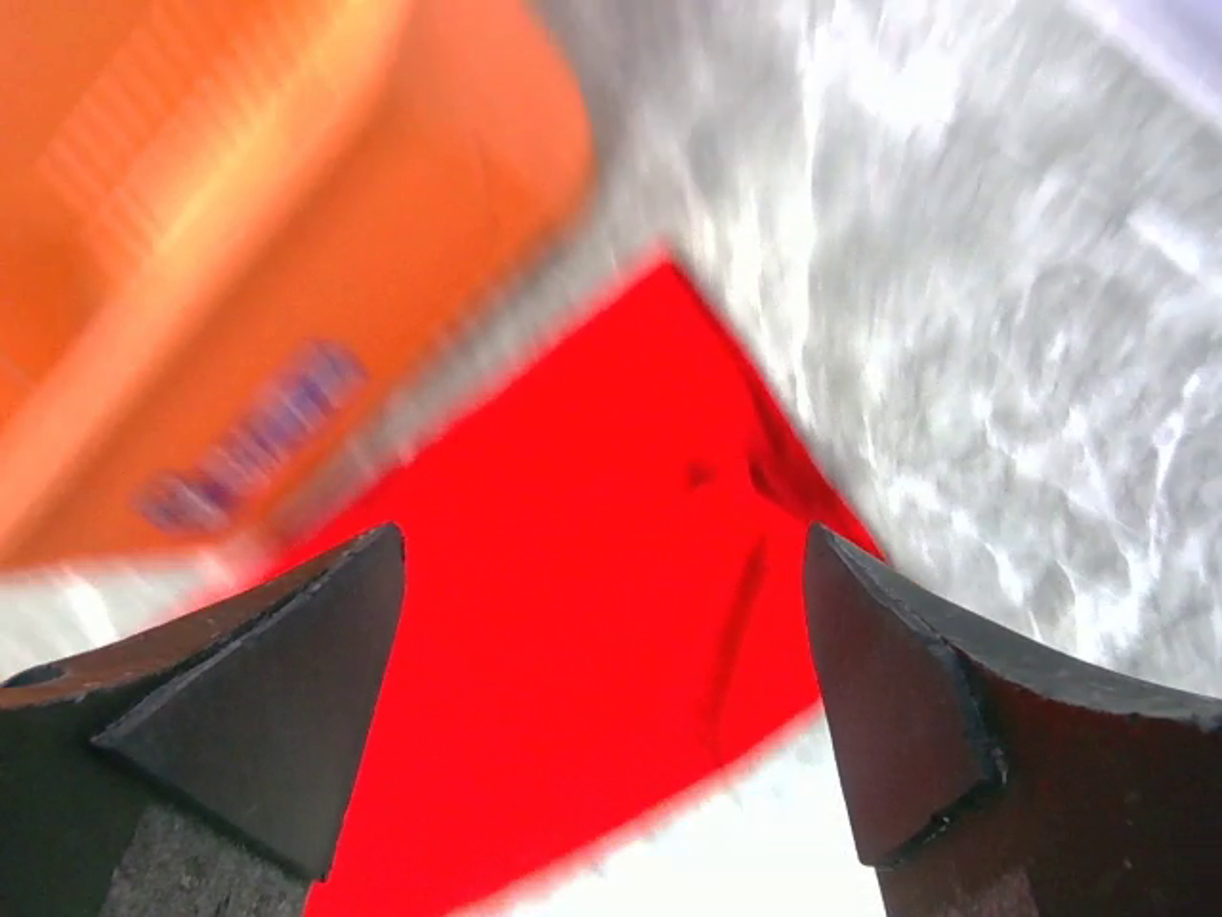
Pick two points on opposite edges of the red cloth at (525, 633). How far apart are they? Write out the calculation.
Physical size: about 21.2 cm
Edges: (401, 468), (654, 806)
Size in pixels = sqrt((654 - 401)^2 + (806 - 468)^2) = 422 px
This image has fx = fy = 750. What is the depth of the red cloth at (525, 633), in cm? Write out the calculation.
Distance = focal length * physical size / size in pixels = 750 * 21.2 / 422 = 37.7 cm
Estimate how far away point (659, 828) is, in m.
0.325
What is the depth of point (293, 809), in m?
0.102
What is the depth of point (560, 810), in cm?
34.3
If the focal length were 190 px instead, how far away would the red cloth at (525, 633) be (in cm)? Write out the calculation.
Distance = focal length * physical size / size in pixels = 190 * 21.2 / 422 = 9.5 cm
